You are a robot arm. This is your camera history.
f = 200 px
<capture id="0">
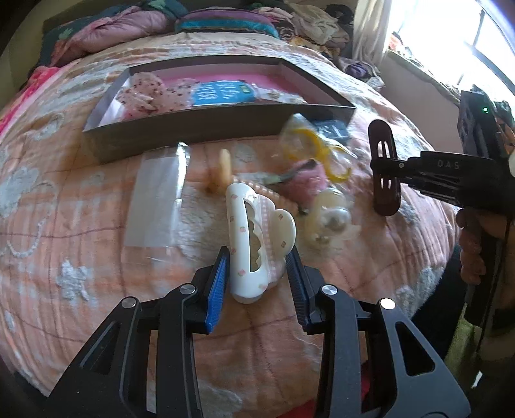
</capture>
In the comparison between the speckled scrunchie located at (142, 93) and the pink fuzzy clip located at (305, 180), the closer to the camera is the pink fuzzy clip.
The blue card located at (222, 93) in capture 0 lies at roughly 23.8 centimetres from the camera.
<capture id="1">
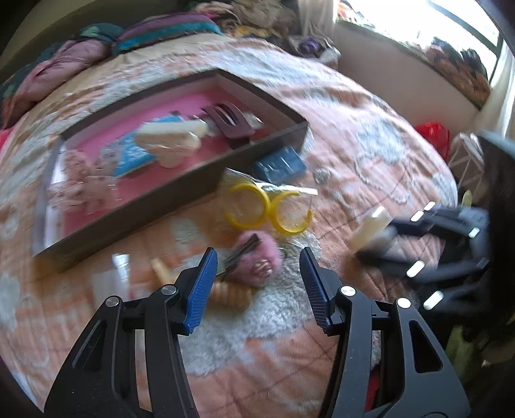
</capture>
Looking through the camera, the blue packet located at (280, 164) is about 17.3 centimetres away.
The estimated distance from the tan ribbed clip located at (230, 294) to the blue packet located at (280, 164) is 11.5 centimetres.
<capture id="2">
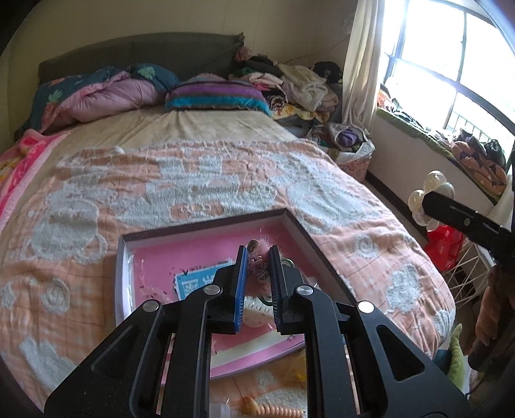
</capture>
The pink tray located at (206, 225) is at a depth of 31.9 centimetres.
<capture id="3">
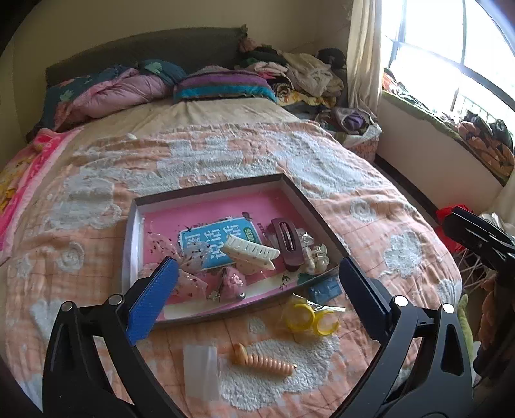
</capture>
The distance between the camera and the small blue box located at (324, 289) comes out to 23.2 centimetres.
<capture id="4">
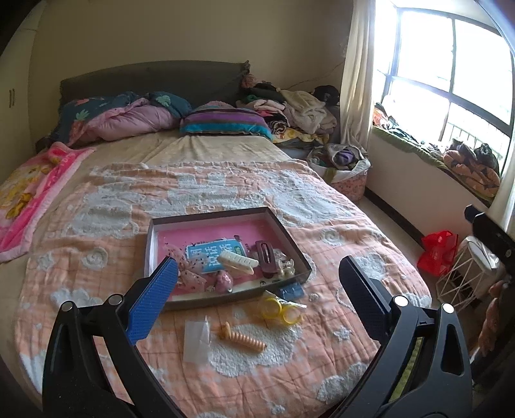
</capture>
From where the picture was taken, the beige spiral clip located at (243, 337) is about 25.8 centimetres away.
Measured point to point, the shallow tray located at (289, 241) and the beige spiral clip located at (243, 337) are 23.3 centimetres apart.
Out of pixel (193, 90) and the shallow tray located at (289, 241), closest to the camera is the shallow tray located at (289, 241).
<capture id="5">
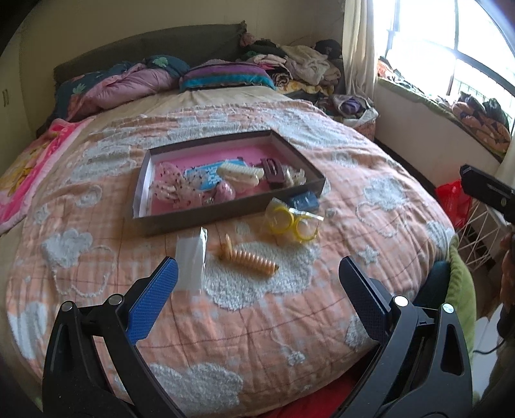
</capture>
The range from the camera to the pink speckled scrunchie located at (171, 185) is 29.8 centimetres.
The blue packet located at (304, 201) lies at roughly 29.6 centimetres from the camera.
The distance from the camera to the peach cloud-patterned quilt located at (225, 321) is 18.9 centimetres.
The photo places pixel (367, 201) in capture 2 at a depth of 50.8 centimetres.
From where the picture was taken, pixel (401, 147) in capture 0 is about 27.0 centimetres away.
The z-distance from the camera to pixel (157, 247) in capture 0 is 11.8 centimetres.
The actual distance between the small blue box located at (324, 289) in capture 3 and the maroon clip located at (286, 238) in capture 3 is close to 9.5 centimetres.
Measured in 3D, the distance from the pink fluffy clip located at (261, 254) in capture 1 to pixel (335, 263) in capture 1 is 7.2 centimetres.
